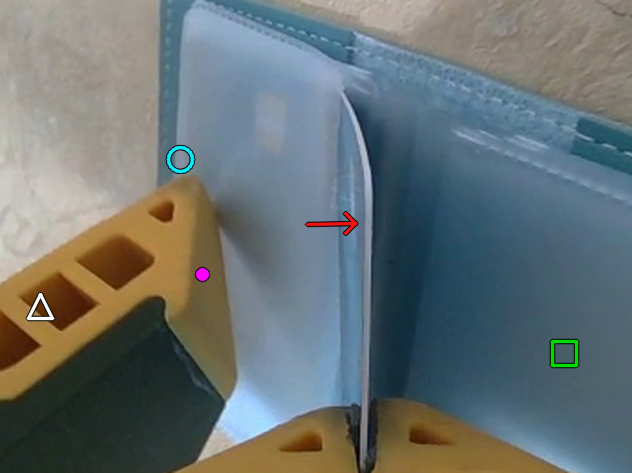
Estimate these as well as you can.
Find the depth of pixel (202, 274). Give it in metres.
The distance between the camera and pixel (202, 274) comes out to 0.129 m.
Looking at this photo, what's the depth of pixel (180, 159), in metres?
Seen from the camera, pixel (180, 159) lies at a depth of 0.164 m.
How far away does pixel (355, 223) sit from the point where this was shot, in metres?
The distance from the camera to pixel (355, 223) is 0.124 m.
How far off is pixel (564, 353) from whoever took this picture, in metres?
By my estimate, pixel (564, 353) is 0.099 m from the camera.
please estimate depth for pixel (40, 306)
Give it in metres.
The distance from the camera to pixel (40, 306) is 0.117 m.
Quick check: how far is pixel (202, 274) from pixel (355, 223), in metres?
The estimated distance from pixel (355, 223) to pixel (202, 274) is 0.029 m.
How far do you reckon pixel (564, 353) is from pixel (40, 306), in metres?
Pixel (564, 353) and pixel (40, 306) sit about 0.081 m from each other.
